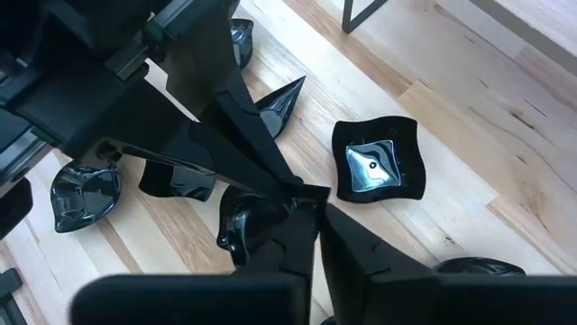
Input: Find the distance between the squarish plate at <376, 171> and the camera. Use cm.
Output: 31.4 cm
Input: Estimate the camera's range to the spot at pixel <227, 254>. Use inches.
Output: 13.0 in
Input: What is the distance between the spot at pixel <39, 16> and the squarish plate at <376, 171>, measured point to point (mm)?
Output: 290 mm
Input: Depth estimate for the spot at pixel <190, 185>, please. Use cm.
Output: 32.9 cm
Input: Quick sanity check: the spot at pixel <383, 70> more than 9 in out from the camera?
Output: Yes
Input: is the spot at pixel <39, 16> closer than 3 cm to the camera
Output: No
